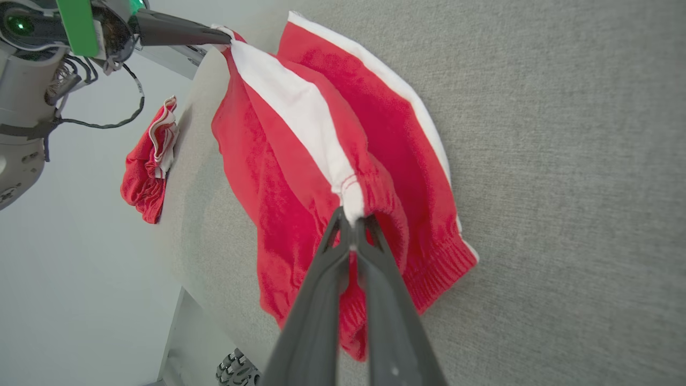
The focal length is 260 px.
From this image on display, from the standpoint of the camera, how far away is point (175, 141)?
546 millimetres

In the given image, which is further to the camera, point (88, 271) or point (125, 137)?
point (125, 137)

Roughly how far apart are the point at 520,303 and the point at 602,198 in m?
0.063

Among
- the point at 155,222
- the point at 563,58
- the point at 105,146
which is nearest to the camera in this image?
the point at 563,58

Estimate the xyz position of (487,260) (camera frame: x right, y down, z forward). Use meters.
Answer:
(0.079, 0.037, 0.143)

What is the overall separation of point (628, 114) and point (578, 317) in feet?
0.319

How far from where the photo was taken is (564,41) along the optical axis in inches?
5.54

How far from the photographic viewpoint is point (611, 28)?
128 millimetres

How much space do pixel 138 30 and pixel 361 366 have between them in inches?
13.74

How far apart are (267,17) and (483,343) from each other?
1.541 feet

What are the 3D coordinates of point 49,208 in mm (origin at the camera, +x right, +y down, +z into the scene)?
(-854, 45, 727)

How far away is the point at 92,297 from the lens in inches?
28.31

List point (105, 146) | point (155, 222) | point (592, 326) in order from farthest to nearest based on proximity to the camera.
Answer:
point (105, 146)
point (155, 222)
point (592, 326)

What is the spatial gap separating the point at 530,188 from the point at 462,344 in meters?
0.093

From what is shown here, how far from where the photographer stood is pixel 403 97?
183 millimetres

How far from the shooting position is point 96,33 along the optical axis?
0.211 m

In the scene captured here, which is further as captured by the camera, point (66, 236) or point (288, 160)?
point (66, 236)

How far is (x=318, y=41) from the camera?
0.812ft

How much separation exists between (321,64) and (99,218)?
0.934 m

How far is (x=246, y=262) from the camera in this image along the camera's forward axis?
0.291m

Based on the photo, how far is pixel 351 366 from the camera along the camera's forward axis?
188mm

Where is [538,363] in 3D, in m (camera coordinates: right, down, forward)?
(0.094, 0.082, 0.123)

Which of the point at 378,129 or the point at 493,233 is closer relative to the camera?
the point at 493,233
